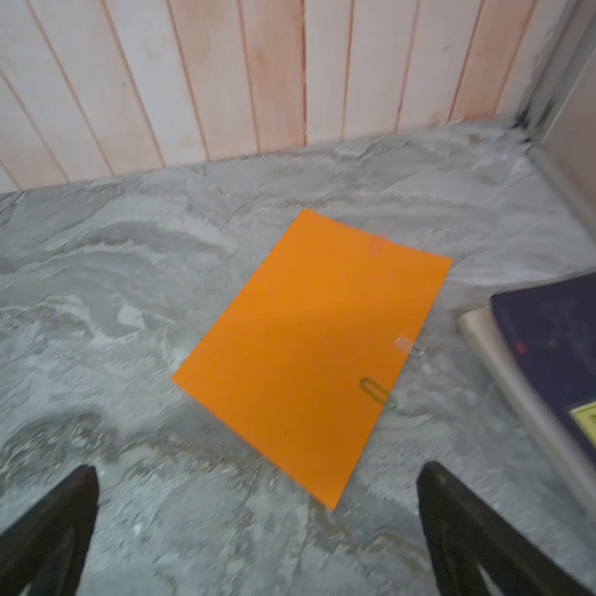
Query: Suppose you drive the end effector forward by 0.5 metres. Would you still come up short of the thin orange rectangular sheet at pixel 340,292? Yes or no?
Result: No.
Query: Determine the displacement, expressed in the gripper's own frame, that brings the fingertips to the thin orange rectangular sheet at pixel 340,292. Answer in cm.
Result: 7.2 to the right, 4.9 down and 21.4 forward
